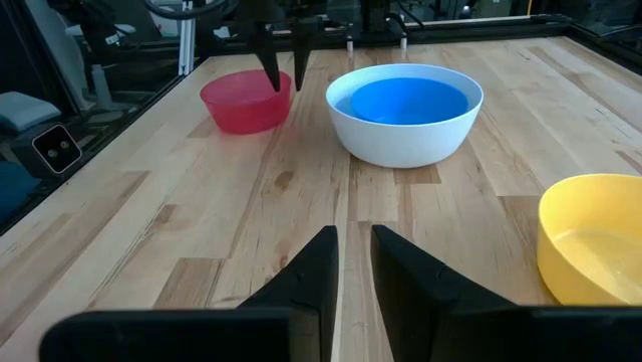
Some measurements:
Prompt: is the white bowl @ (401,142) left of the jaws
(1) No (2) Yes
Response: 1

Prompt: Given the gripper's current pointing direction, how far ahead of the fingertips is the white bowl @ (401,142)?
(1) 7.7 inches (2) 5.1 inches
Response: 1

